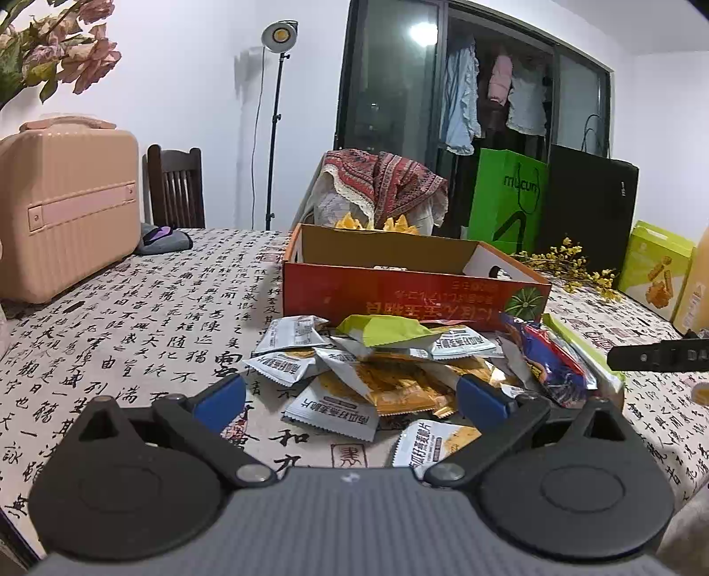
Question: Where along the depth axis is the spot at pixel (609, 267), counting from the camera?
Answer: The camera is 25 in from the spot at pixel (609, 267).

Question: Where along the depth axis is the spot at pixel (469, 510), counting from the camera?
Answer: The camera is 2 in from the spot at pixel (469, 510).

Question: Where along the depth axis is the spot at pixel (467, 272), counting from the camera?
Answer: The camera is 23 in from the spot at pixel (467, 272).

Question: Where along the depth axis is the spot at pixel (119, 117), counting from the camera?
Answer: The camera is 23 in from the spot at pixel (119, 117).

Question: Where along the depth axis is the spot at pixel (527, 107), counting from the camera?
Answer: The camera is 98 in from the spot at pixel (527, 107).

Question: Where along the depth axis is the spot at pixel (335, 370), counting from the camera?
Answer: The camera is 9 in from the spot at pixel (335, 370).

